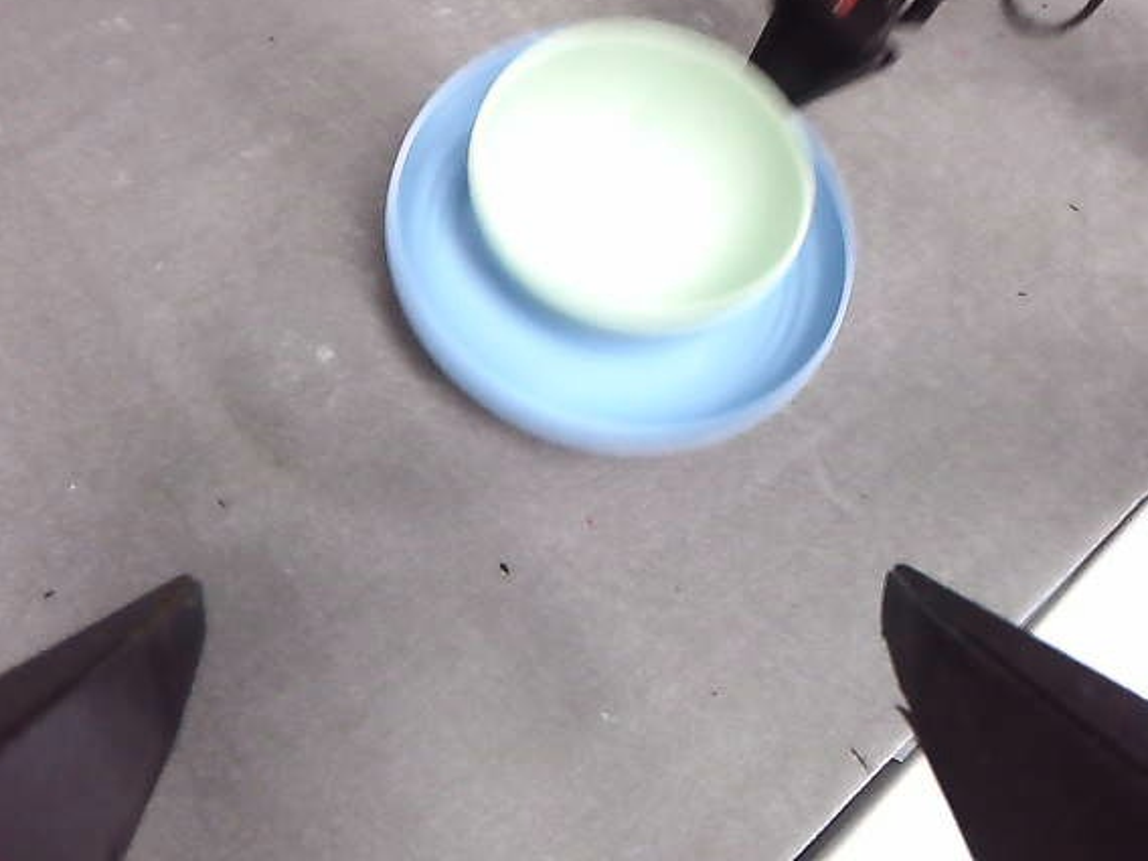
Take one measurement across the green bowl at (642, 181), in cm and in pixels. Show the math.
Actual size ≈ 14.4 cm
Opposite edges: (476, 122), (804, 232)
Size in the image = √((804 - 476)² + (232 - 122)²) = 346 px
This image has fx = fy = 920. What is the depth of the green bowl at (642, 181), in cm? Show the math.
Depth = focal length × actual size / size in the image = 920 × 14.4 / 346 = 38.3 cm
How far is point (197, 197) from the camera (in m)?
0.480
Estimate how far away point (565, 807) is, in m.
0.345
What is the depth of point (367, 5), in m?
0.569
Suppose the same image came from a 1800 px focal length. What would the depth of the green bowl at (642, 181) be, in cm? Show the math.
Depth = focal length × actual size / size in the image = 1800 × 14.4 / 346 = 74.9 cm
